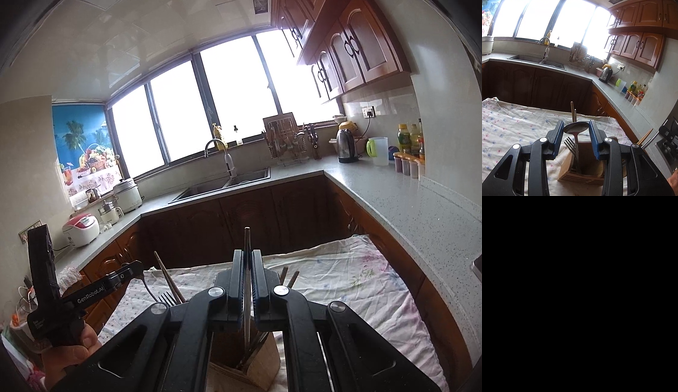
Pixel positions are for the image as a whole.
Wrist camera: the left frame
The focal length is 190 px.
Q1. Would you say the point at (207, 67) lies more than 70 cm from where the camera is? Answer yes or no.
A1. yes

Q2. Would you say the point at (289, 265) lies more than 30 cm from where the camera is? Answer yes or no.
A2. yes

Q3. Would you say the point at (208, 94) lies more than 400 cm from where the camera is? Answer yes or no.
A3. no

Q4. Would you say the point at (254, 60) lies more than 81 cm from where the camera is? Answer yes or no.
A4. yes

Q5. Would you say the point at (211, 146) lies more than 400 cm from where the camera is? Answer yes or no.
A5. no

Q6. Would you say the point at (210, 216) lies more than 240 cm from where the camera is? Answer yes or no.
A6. no

